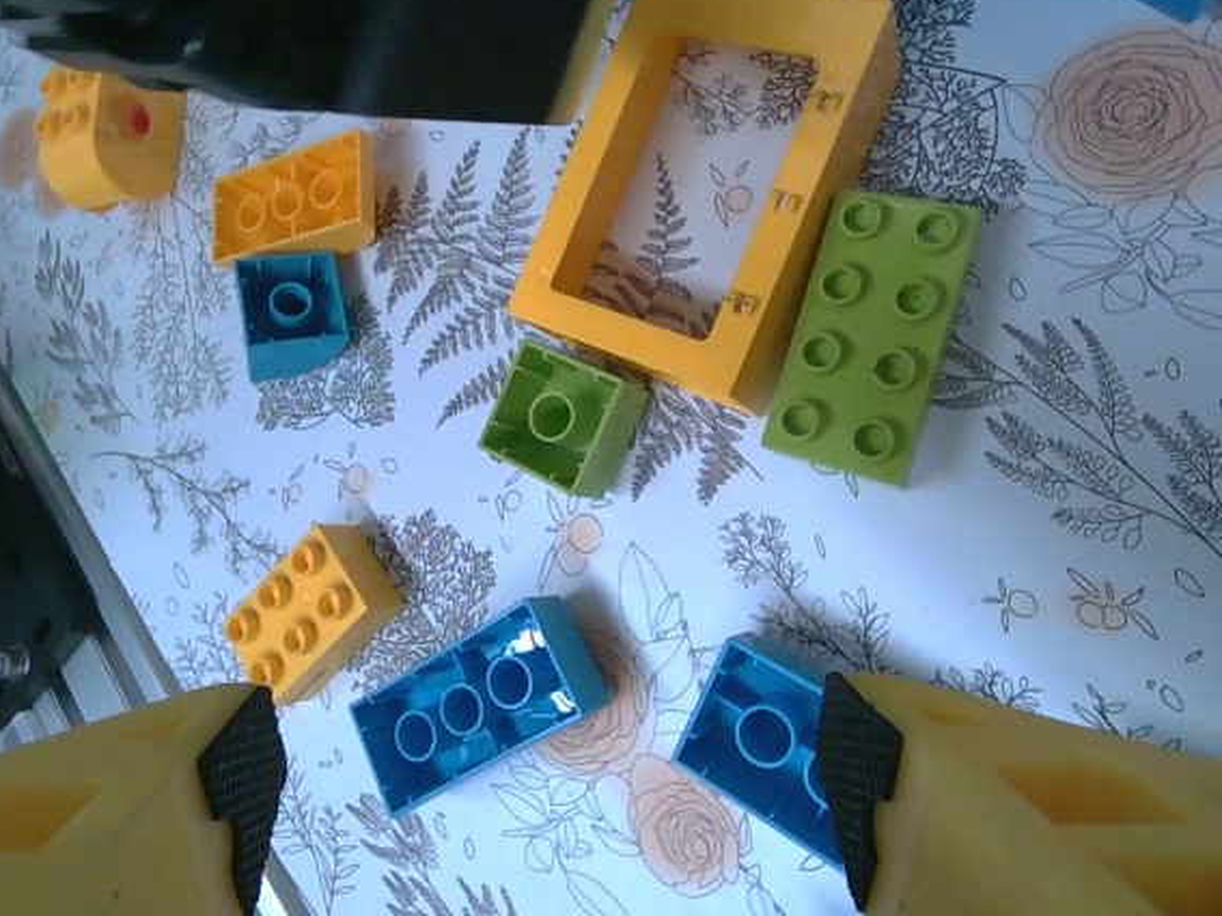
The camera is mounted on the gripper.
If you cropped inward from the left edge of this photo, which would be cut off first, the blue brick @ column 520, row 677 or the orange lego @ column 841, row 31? The blue brick.
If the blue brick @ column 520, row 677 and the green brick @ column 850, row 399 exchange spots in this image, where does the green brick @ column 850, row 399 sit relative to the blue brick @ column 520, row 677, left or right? Left.
